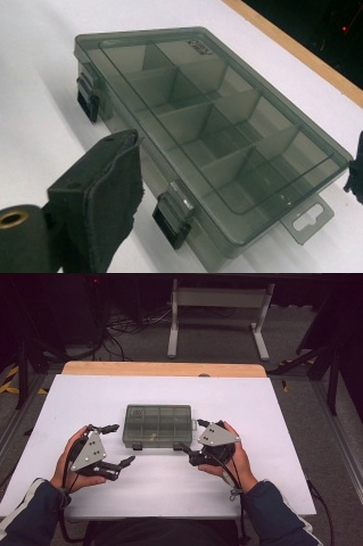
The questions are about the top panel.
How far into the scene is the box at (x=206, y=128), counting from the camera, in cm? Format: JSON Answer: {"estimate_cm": 24}
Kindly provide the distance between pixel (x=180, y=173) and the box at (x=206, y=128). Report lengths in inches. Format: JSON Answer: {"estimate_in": 3}
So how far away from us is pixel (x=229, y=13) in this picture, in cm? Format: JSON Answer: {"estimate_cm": 48}
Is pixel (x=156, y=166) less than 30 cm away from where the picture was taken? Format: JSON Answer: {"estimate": true}
